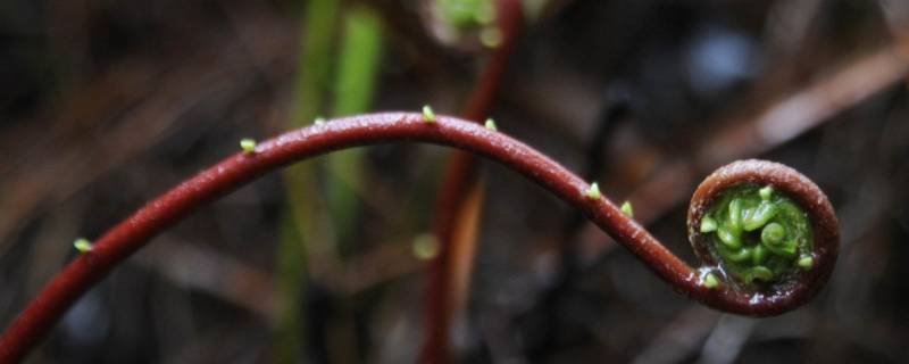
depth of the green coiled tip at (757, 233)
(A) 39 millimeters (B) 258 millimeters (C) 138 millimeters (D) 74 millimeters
C
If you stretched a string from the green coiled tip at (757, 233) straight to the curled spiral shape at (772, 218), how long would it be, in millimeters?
3 millimeters
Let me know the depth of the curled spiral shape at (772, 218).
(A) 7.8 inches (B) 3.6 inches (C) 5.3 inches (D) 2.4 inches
C
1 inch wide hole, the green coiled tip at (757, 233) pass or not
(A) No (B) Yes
B
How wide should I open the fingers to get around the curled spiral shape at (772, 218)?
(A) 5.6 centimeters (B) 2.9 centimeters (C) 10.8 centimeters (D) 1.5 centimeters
D
